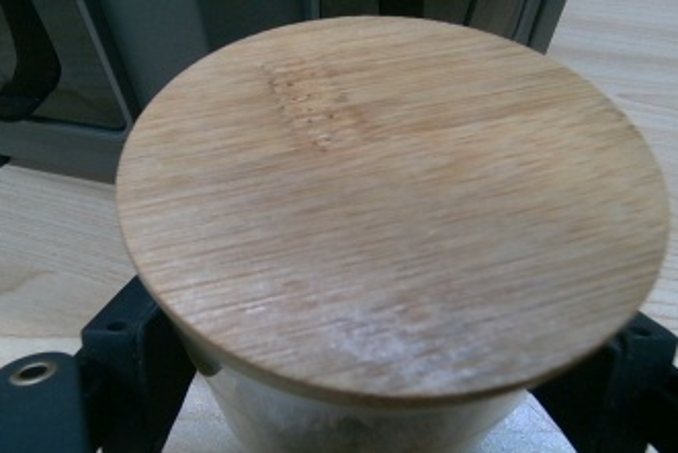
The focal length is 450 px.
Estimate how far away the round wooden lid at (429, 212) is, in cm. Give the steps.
Physical span ≈ 5.4 cm
Edges: (119, 212), (666, 212)
Span in the image = 666 - 119 = 547 px
Depth = focal length * physical span / span in the image = 450 * 5.4 / 547 = 4.4 cm
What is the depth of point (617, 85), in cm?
21.5
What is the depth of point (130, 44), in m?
0.120
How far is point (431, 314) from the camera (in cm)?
3.7
